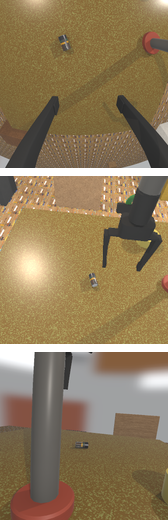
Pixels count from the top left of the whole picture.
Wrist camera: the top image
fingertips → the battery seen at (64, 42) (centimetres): 21.9
